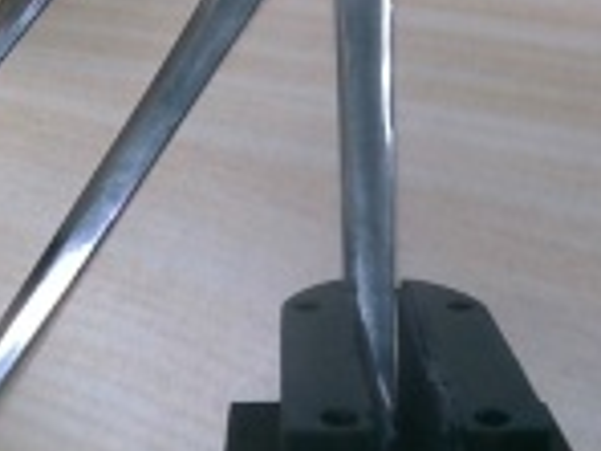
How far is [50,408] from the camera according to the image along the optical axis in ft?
0.397

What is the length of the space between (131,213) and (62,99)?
0.028m

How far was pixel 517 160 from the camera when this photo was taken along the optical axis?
0.130m

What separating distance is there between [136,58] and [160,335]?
0.053 meters

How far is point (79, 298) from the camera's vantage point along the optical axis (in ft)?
0.424

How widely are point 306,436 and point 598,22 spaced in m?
0.095

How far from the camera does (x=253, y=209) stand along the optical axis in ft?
0.435

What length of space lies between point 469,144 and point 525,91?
0.042 feet

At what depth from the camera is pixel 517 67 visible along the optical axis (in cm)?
13.9

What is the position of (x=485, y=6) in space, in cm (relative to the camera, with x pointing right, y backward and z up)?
(3.0, -14.6, 3.5)

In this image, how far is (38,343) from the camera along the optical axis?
0.127 meters

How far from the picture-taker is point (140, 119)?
14.5 centimetres

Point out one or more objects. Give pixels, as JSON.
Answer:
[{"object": "steel spoon", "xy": [363, 58]}]

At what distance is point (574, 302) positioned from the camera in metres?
0.117

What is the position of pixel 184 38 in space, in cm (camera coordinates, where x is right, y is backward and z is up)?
(-2.0, -15.3, 3.1)
